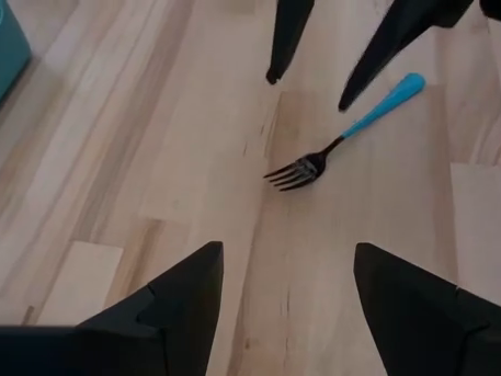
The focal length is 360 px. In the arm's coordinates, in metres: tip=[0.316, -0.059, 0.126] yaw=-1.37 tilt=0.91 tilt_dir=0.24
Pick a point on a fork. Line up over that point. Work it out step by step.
Fork: pixel (302, 171)
Where the gripper would land: (291, 342)
Offset right in the picture: about 0.014 m
Offset up in the picture: about 0.122 m
Picture right, in the arm's axes = (cos(yaw), sin(yaw)) = (cos(-1.37), sin(-1.37)) = (0.199, -0.980)
Picture up, in the arm's axes = (-sin(yaw), cos(yaw)) = (0.980, 0.199)
Move = offset right * picture right + offset up * picture up = 0.014 * (0.199, -0.980) + 0.122 * (0.980, 0.199) = (0.122, 0.011) m
Goal = tip + move = (0.316, -0.059) + (0.122, 0.011) = (0.438, -0.048) m
Length of the move = sqrt(0.122^2 + 0.011^2) = 0.122 m
Lined up before the move (within 0.02 m)? 0.122 >= 0.02, so no
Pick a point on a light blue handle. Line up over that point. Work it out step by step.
Light blue handle: pixel (411, 83)
Where the gripper would land: (291, 342)
Offset right in the picture: about 0.113 m
Offset up in the picture: about 0.206 m
Picture right, in the arm's axes = (cos(yaw), sin(yaw)) = (cos(-1.37), sin(-1.37)) = (0.199, -0.980)
Picture up, in the arm's axes = (-sin(yaw), cos(yaw)) = (0.980, 0.199)
Move = offset right * picture right + offset up * picture up = 0.113 * (0.199, -0.980) + 0.206 * (0.980, 0.199) = (0.224, -0.070) m
Goal = tip + move = (0.316, -0.059) + (0.224, -0.070) = (0.540, -0.129) m
Length of the move = sqrt(0.224^2 + (-0.070)^2) = 0.235 m
Lined up before the move (within 0.02 m)? 0.235 >= 0.02, so no
